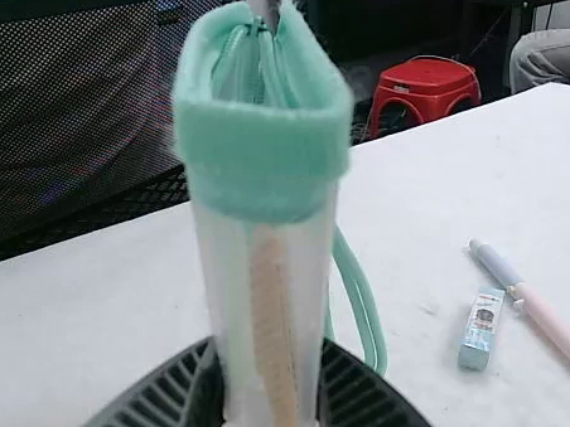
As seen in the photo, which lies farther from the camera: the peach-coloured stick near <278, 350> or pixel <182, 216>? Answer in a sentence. The more distant is pixel <182, 216>.
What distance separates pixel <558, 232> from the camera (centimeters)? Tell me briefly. Roughly 44.8 centimetres from the viewpoint.
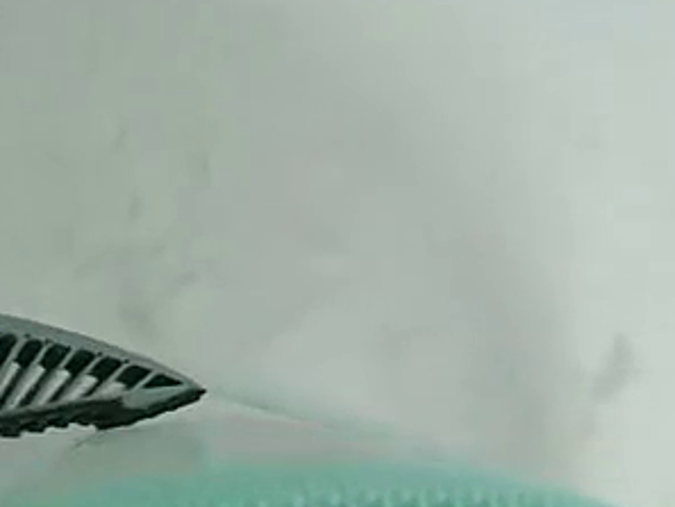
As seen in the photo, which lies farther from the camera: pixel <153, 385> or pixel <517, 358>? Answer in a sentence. The more distant is pixel <517, 358>.
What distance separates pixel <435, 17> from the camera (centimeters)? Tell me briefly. Roughly 30.2 centimetres from the viewpoint.
